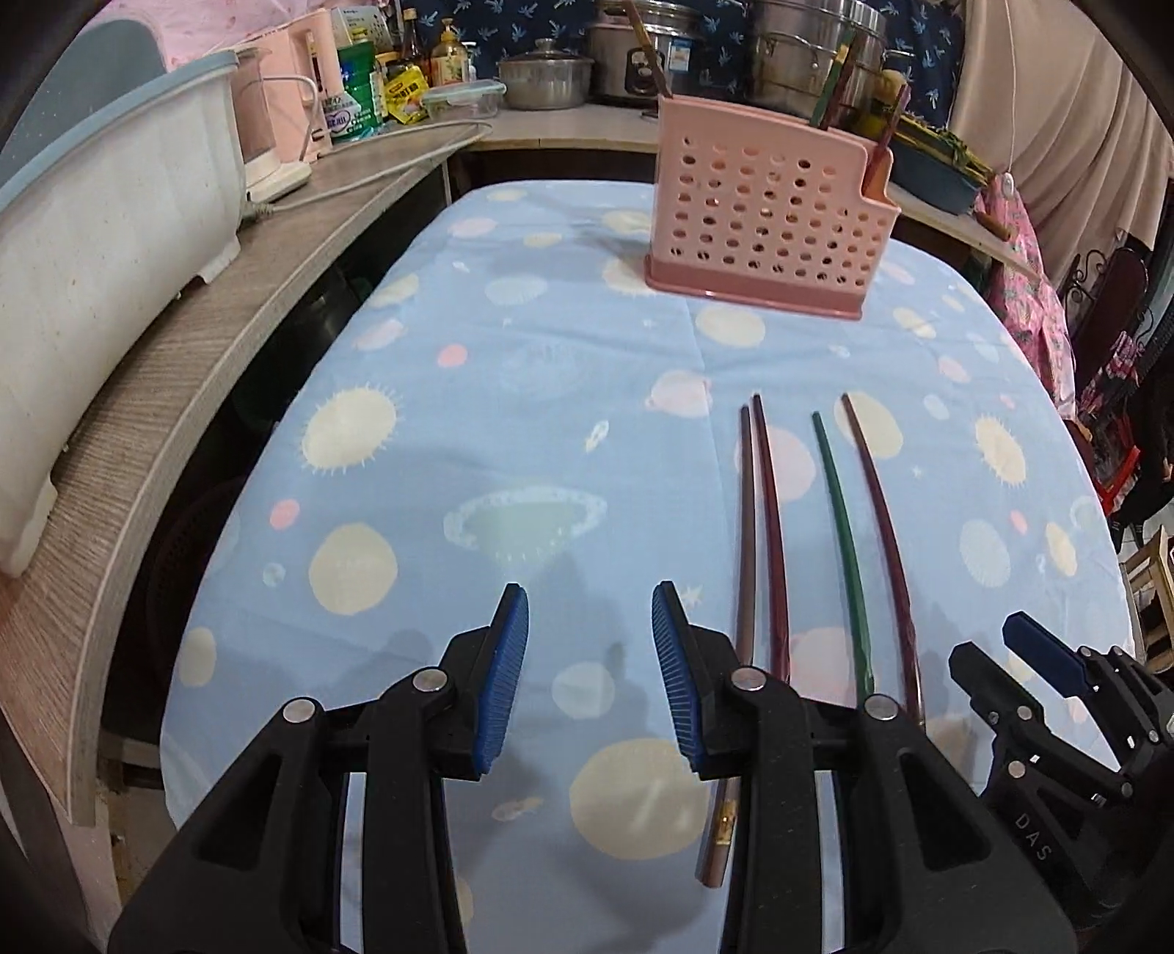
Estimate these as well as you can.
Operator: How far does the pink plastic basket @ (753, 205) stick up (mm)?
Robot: Its top is 140mm up.
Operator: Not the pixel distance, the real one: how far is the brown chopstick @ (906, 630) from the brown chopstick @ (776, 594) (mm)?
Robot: Roughly 74mm in a straight line.
